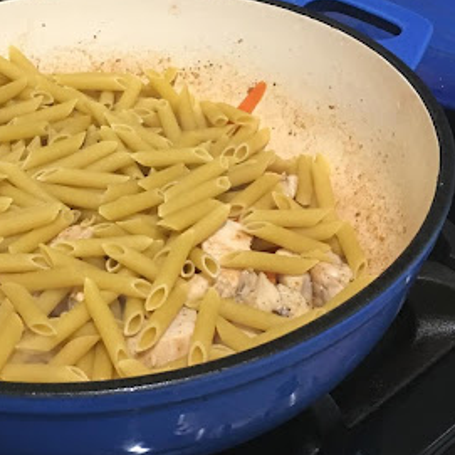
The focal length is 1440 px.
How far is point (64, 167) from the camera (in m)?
0.778
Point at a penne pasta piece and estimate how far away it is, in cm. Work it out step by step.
Position in the image: (101, 244)
Endpoints: (52, 247), (153, 240)
Span in the image = √((153 − 52)² + (247 − 240)²) = 101 px
Physical span ≈ 5.0 cm
Distance = focal length × physical span / span in the image = 1440 × 5.0 / 101 = 71.3 cm
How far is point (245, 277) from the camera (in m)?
0.726
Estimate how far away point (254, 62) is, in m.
0.822
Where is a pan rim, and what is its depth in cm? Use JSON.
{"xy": [96, 387], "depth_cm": 54.9}
